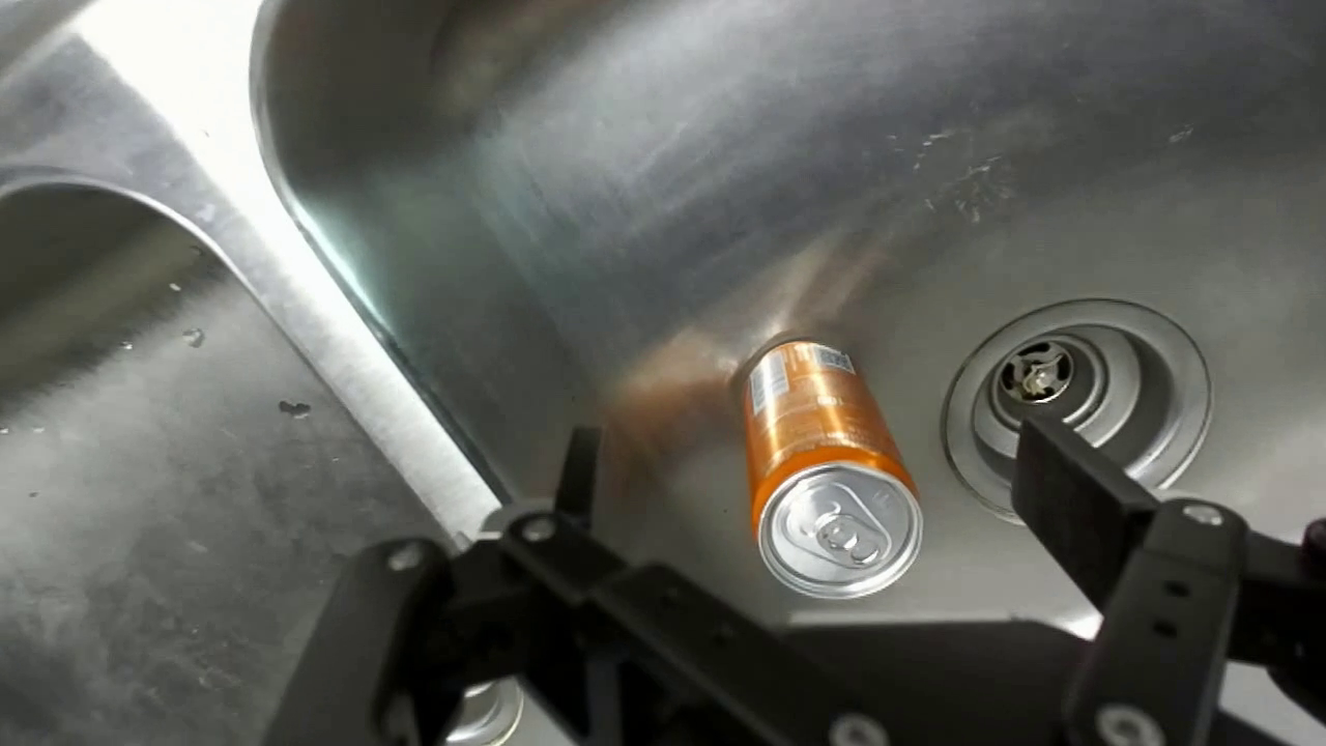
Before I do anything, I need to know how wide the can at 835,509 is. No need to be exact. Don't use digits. Five centimetres
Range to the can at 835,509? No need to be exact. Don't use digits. Twenty-five centimetres
